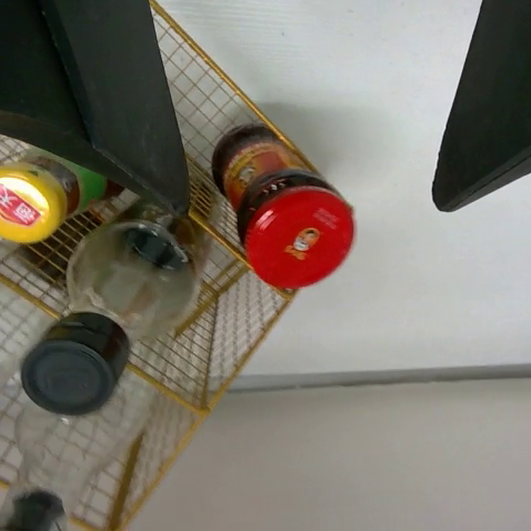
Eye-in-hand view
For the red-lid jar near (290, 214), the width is 5.8 centimeters.
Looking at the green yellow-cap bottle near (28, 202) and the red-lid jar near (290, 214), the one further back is the red-lid jar.
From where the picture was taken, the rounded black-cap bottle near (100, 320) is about 15.5 centimeters away.
